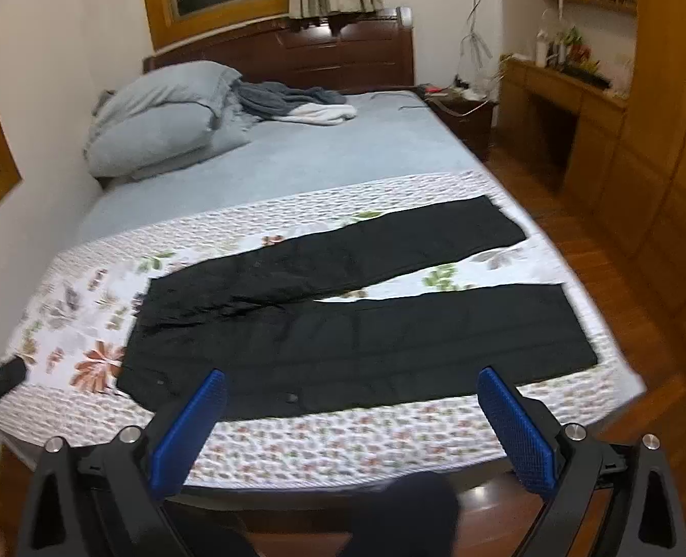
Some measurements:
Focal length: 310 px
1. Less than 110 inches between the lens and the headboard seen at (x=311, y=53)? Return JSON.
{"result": true}
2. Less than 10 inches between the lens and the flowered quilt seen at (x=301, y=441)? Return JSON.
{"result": false}
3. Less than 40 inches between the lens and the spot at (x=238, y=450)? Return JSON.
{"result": true}
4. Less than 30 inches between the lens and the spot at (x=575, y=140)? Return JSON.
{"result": false}
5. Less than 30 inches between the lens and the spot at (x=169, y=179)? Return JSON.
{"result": false}
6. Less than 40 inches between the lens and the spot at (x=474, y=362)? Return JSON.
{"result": true}
